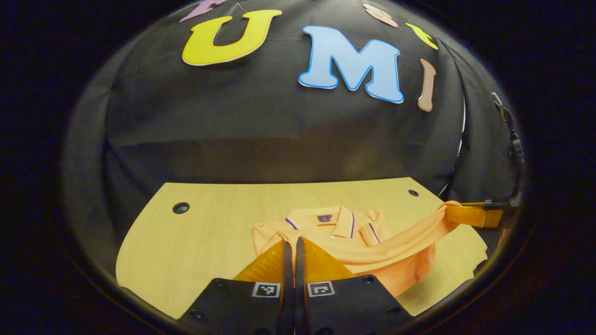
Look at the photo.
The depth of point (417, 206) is 17.6 inches.
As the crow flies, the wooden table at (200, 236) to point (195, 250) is 2.0 inches.
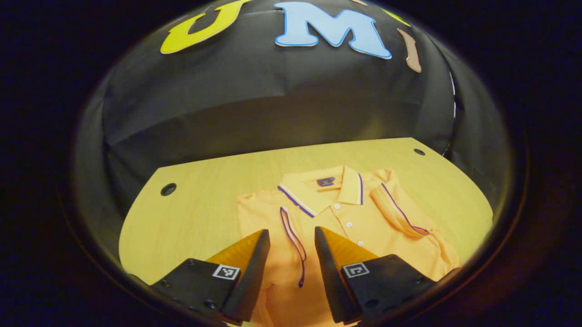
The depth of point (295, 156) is 16.1 inches.
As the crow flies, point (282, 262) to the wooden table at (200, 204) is 8.4 inches.
